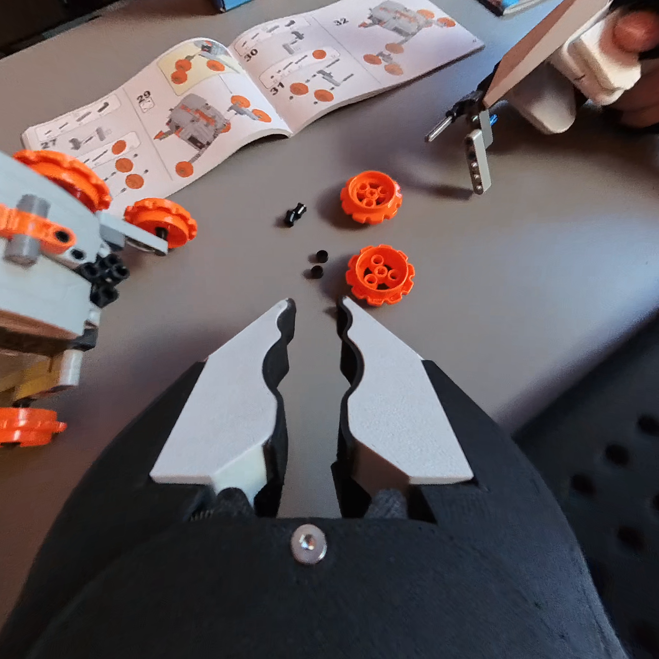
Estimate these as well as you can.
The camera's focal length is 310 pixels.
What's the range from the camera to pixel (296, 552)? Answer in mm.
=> Depth: 51 millimetres.
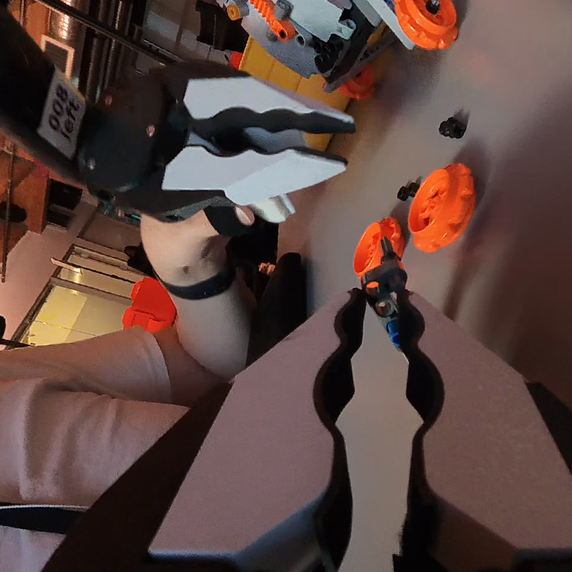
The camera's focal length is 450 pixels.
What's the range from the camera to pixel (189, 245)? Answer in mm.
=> Depth: 348 millimetres.
